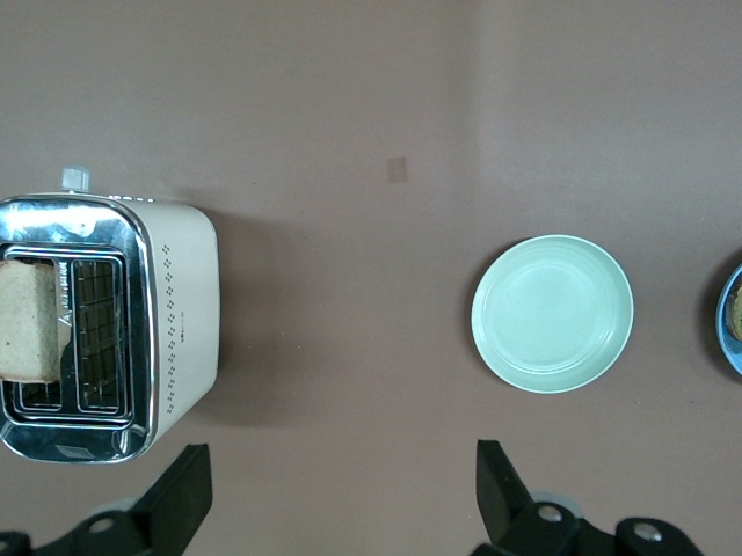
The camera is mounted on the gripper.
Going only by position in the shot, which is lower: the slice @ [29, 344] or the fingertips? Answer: the fingertips
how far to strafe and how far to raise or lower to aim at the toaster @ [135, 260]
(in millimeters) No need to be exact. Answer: 198 to the left; 62 up
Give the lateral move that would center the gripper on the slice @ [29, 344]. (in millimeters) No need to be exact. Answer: 288 to the left
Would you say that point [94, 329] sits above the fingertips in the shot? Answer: yes
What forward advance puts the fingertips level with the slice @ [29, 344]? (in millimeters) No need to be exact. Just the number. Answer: 220
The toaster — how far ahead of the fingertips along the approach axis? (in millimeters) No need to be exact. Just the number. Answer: 228
